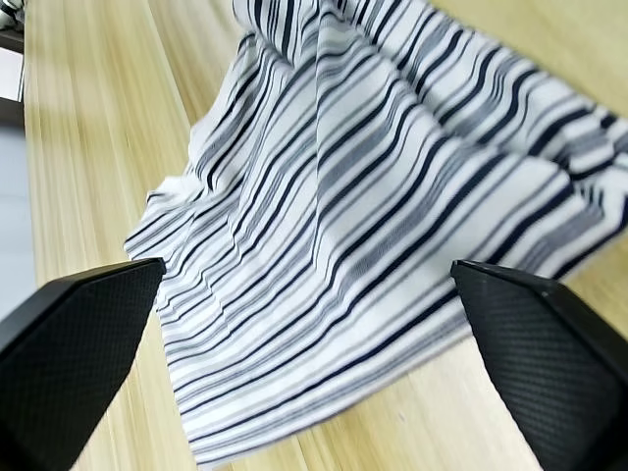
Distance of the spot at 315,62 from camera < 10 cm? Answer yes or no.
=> no
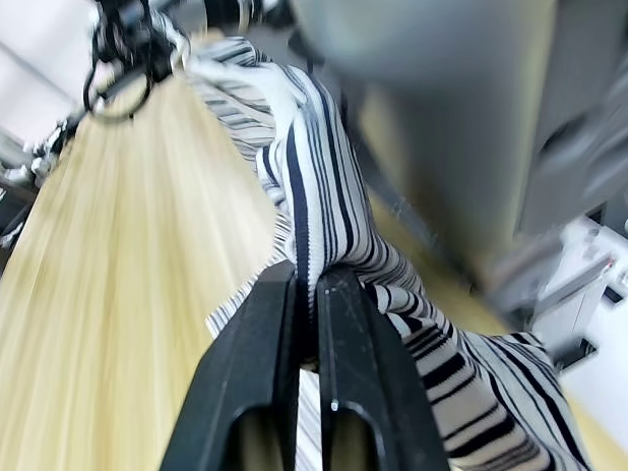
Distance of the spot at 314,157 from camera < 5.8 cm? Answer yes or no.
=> no
